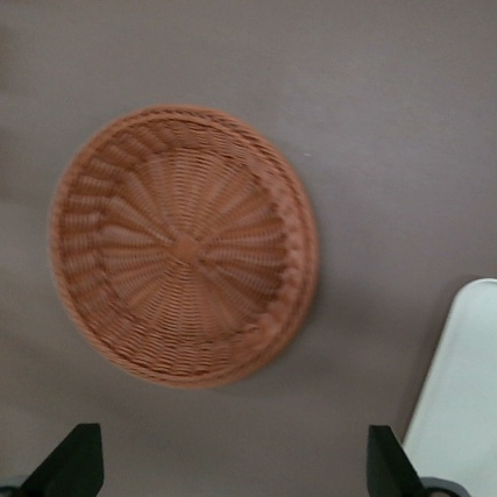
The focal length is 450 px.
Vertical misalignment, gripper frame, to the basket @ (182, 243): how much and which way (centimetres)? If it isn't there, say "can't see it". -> Up: 4 cm.
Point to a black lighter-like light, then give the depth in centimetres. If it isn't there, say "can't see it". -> can't see it
